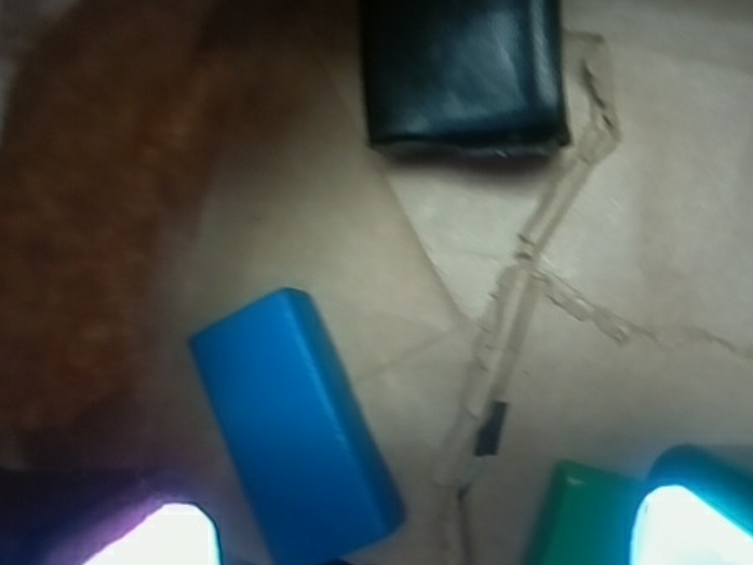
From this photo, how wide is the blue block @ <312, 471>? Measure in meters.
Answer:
Approximately 0.032 meters.
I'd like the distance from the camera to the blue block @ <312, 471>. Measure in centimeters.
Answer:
Approximately 12.9 centimeters.
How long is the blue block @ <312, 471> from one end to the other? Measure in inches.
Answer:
Approximately 2.4 inches.
